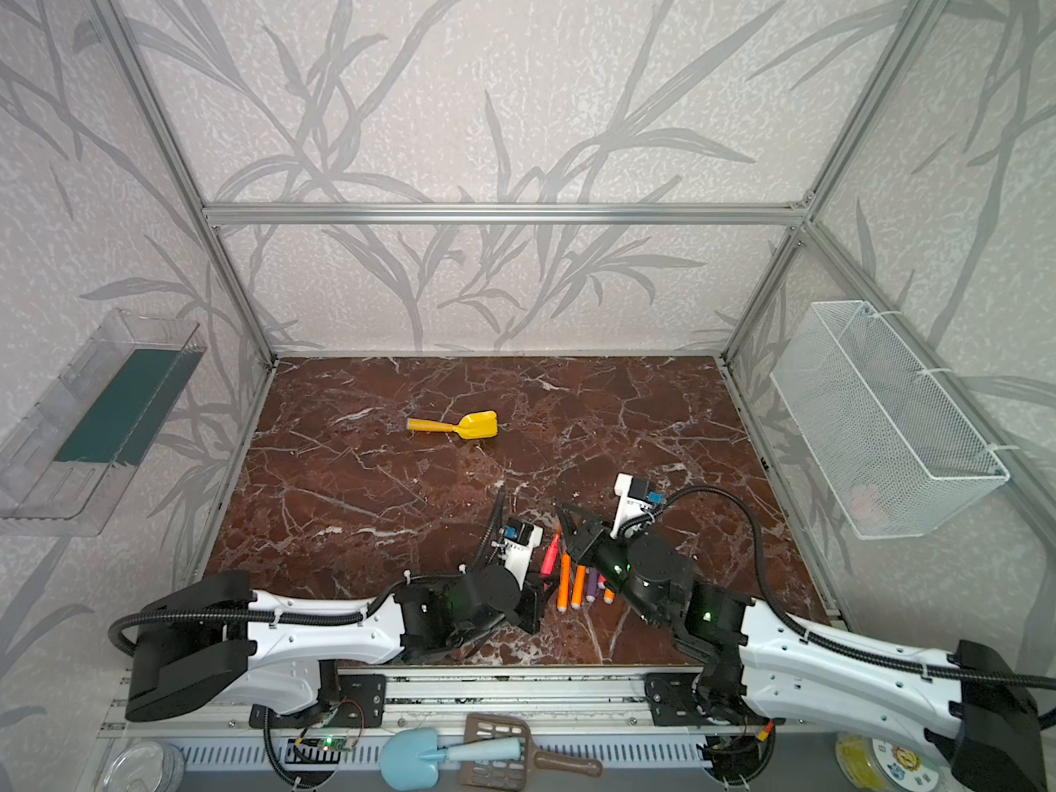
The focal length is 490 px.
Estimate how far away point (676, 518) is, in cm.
96.1
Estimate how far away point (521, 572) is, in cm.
67.1
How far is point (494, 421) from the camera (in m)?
1.089
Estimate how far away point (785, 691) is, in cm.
59.7
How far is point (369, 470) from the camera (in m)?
1.026
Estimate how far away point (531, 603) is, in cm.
65.4
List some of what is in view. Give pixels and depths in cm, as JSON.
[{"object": "aluminium front rail", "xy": [681, 699], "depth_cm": 74.6}, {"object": "yellow toy shovel", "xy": [478, 424], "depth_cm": 109.9}]
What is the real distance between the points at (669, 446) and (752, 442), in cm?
19.5
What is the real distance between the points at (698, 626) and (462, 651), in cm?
39.6
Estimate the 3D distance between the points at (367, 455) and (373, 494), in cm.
10.2
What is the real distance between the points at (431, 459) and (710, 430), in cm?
62.9
